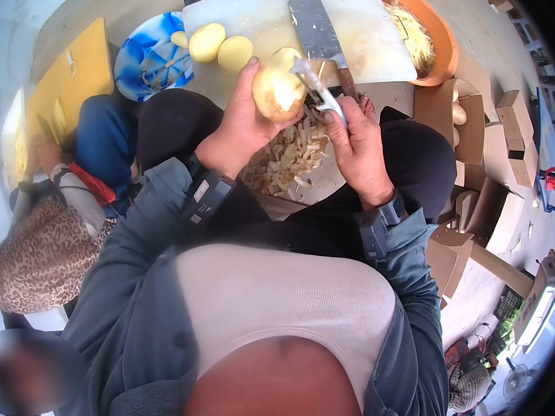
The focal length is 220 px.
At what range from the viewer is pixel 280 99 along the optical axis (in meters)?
0.24

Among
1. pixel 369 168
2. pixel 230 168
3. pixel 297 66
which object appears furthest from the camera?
pixel 230 168

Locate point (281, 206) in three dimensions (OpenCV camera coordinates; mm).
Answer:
(14, -6, 703)

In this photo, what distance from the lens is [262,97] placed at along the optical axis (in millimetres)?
241

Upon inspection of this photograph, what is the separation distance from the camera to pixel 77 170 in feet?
1.31

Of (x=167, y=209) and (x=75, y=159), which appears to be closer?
(x=167, y=209)

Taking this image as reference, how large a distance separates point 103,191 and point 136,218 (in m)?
0.31

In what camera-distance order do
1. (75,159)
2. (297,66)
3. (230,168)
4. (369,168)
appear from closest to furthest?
(297,66), (369,168), (230,168), (75,159)

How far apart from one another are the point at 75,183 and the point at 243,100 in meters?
0.52

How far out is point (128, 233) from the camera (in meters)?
0.24

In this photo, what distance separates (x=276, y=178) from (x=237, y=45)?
1.491 feet

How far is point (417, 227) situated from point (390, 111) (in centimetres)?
58.3

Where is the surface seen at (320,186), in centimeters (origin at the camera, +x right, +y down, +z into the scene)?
(14.9, -7.2, 74.3)

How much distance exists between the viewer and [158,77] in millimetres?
646

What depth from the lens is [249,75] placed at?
230 millimetres

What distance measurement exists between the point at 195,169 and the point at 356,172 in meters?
0.19

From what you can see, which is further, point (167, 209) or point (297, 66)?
point (167, 209)

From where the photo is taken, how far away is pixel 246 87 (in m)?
0.24

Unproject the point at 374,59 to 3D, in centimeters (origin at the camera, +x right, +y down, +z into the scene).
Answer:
(25.0, -35.4, 40.2)

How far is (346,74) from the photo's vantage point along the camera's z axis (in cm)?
39.6

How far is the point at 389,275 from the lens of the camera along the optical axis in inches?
10.66

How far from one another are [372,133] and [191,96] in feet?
0.87

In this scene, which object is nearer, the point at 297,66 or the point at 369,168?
the point at 297,66
